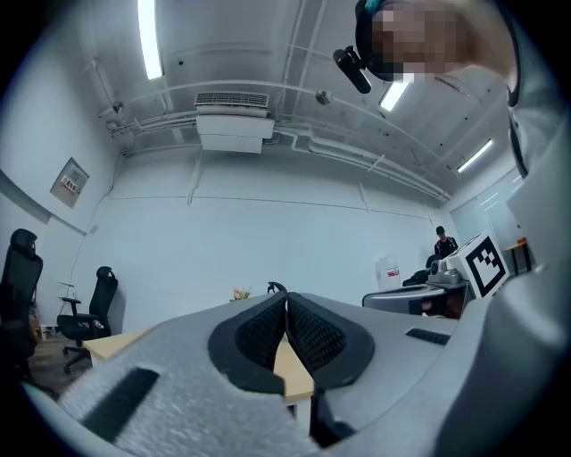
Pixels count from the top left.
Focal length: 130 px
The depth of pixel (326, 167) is 7.3ft.
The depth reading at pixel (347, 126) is 6.9ft.
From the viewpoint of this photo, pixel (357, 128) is 7.0ft away.
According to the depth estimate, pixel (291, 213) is 5.6ft from the camera.
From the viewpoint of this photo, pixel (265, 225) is 5.2ft away.
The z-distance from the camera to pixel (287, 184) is 6.2ft.
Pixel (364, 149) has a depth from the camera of 5.5ft.
